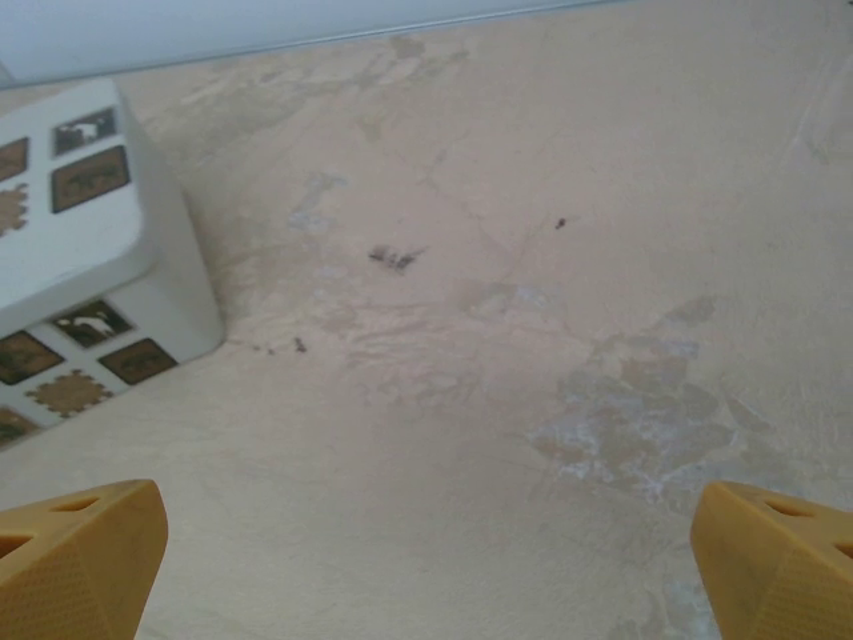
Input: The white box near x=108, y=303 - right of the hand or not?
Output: Nope.
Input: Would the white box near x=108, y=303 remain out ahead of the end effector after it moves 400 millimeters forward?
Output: Nope.
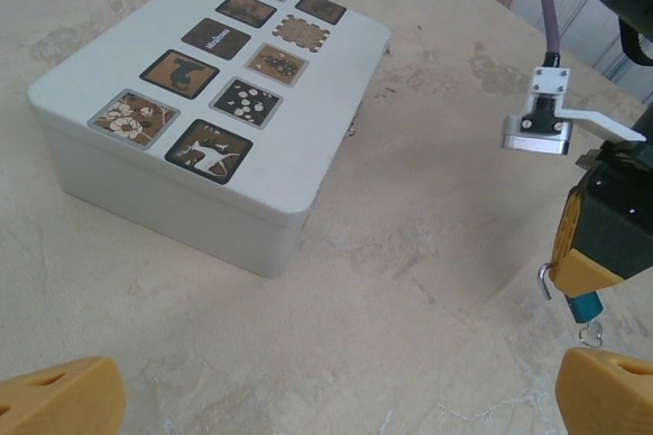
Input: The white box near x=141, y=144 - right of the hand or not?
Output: Nope.
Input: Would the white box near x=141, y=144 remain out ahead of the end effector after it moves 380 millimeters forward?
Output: Nope.
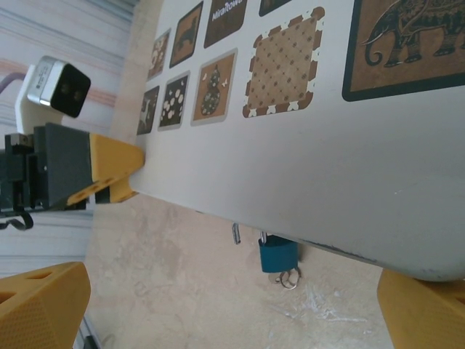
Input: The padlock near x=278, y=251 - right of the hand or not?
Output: Yep.
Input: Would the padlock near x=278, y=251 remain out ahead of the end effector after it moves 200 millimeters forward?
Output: Nope.
